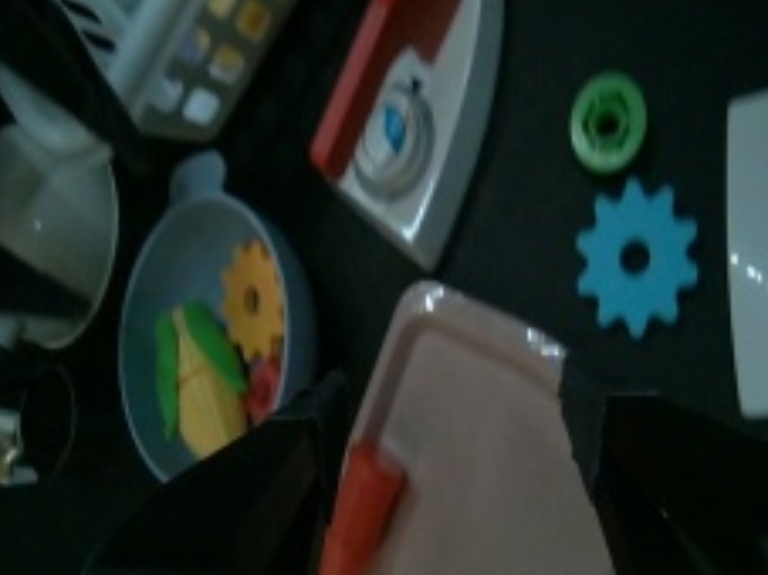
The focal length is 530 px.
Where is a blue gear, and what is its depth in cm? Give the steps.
Position in the image: (641, 221)
Endpoints: (586, 258), (688, 258)
Apparent span = 688 - 586 = 102 px
Physical span ≈ 4.2 cm
Depth = focal length × physical span / apparent span = 530 × 4.2 / 102 = 21.8 cm
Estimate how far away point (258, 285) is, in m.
0.30
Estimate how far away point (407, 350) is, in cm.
27.3
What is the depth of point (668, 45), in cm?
23.9
